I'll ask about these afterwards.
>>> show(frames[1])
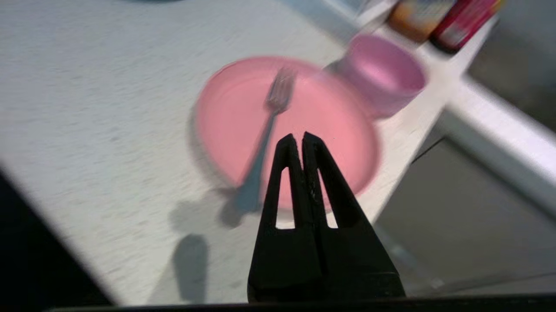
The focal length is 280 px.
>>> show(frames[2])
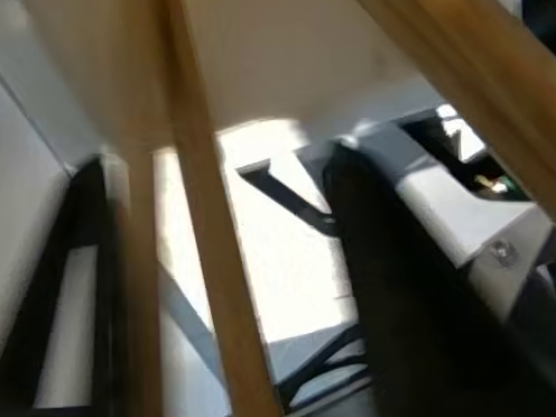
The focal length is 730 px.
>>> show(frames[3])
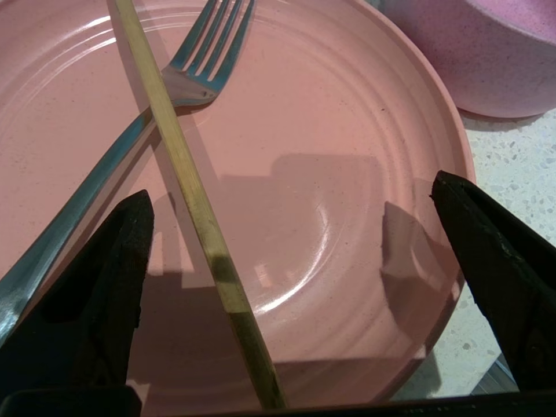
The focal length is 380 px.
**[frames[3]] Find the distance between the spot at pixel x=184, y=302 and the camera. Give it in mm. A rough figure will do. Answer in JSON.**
{"estimate_mm": 131}

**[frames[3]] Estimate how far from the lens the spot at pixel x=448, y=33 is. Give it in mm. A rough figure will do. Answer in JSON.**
{"estimate_mm": 143}

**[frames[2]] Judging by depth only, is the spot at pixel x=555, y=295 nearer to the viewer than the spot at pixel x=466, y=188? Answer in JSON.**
{"estimate": true}

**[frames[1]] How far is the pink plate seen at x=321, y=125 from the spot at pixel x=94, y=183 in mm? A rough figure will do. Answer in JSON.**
{"estimate_mm": 232}

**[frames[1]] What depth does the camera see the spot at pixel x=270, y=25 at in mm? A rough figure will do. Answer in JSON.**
{"estimate_mm": 419}

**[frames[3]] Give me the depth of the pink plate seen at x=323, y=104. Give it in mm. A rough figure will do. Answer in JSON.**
{"estimate_mm": 165}

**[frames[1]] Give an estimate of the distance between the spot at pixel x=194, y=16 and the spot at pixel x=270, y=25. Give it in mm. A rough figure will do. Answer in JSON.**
{"estimate_mm": 108}

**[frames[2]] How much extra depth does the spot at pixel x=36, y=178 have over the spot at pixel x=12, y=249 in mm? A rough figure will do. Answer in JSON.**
{"estimate_mm": 103}

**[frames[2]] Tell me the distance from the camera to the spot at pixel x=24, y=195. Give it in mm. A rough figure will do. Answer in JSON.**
{"estimate_mm": 686}

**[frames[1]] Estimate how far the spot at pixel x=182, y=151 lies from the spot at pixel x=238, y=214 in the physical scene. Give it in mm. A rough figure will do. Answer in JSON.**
{"estimate_mm": 83}

